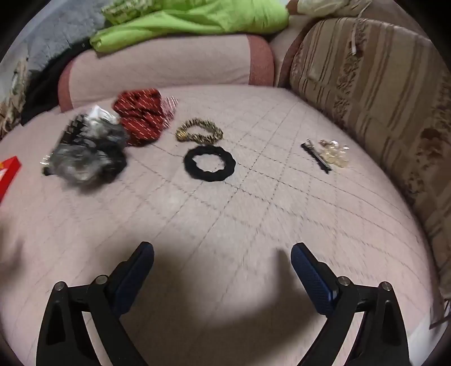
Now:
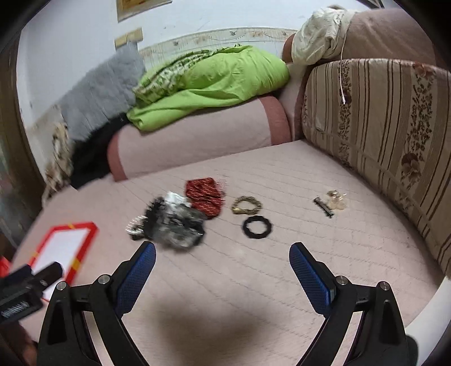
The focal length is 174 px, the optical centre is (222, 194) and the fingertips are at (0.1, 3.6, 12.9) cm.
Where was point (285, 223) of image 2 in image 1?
[258, 164]
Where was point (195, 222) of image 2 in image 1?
[108, 142]
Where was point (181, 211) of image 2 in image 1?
[98, 128]
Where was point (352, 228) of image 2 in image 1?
[358, 196]
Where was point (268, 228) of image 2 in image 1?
[229, 167]
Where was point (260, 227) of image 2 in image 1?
[215, 164]
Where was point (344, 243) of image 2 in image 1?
[352, 216]
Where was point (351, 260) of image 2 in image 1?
[364, 243]
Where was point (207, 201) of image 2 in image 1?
[140, 118]
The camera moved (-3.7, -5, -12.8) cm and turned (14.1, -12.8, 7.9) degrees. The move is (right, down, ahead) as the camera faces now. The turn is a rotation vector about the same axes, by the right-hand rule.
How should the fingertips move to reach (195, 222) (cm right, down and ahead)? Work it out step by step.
Same point in image 1: (108, 142)
Lens distortion: too large to triangulate
Depth by eye ≈ 30.6 cm
Right of the camera ≈ -4.9 cm
Down from the camera ≈ 5.0 cm
From the fingertips = (right, down, depth) − fingertips = (-4.9, 5.0, 30.6) − (0.1, 3.6, 12.9) = (-5.0, 1.4, 17.7) cm
Would the fingertips close on that exact spot? no
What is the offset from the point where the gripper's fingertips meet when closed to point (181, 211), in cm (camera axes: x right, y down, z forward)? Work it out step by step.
Same point in image 1: (98, 128)
Lens distortion: too large to triangulate
Depth by eye ≈ 33.3 cm
Right of the camera ≈ -8.1 cm
Down from the camera ≈ 3.3 cm
From the fingertips = (right, down, depth) − fingertips = (-8.1, 3.3, 33.3) − (0.1, 3.6, 12.9) = (-8.2, -0.3, 20.4) cm
Would the fingertips close on that exact spot? no
